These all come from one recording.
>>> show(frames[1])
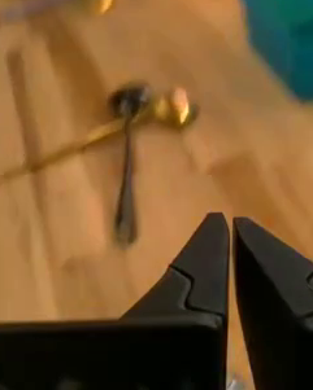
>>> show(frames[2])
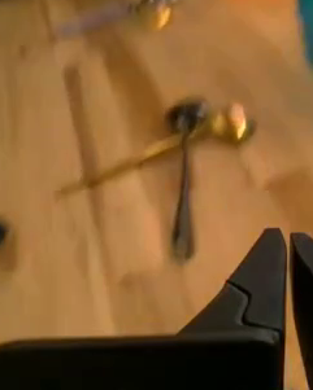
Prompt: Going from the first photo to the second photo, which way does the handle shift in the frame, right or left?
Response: right

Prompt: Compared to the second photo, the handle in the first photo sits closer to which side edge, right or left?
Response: left

